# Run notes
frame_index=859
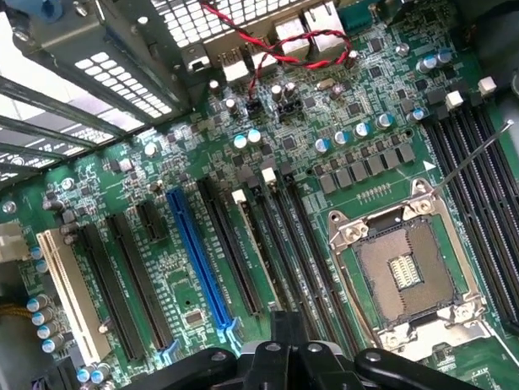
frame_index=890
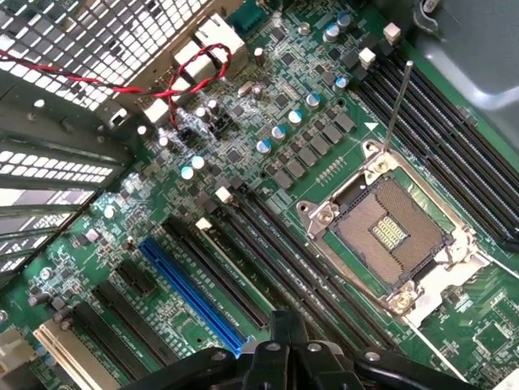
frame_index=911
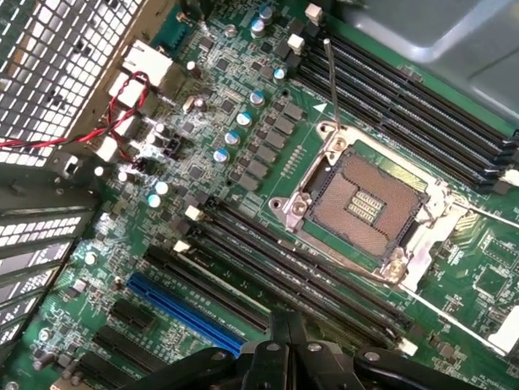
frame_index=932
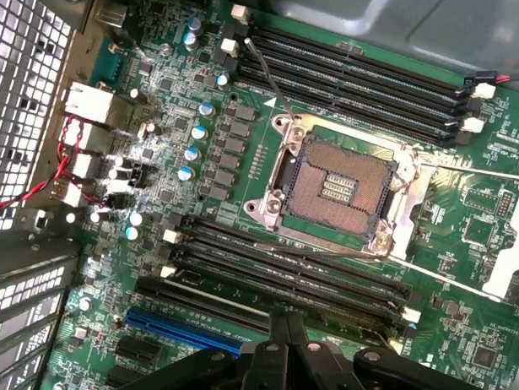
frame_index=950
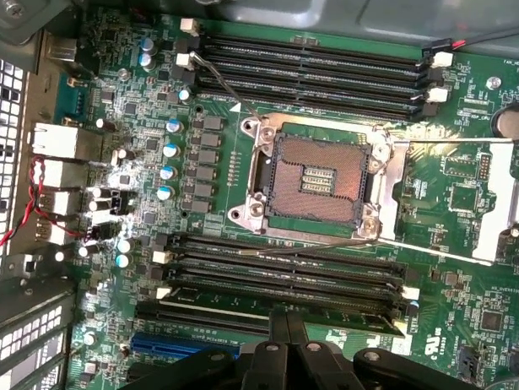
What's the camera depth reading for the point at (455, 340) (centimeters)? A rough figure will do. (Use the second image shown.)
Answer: 20 cm
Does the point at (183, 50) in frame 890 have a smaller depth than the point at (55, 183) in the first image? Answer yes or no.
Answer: yes
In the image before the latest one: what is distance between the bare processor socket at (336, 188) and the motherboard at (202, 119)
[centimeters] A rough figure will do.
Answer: 9 cm
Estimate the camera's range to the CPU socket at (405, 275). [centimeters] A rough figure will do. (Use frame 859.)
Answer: 21 cm
